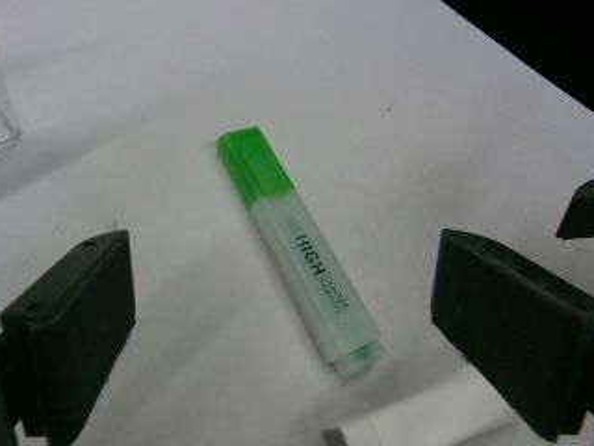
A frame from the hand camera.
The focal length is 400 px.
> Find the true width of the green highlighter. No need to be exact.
1 inch
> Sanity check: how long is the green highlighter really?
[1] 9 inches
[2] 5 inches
2
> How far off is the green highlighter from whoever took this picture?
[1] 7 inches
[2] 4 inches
1
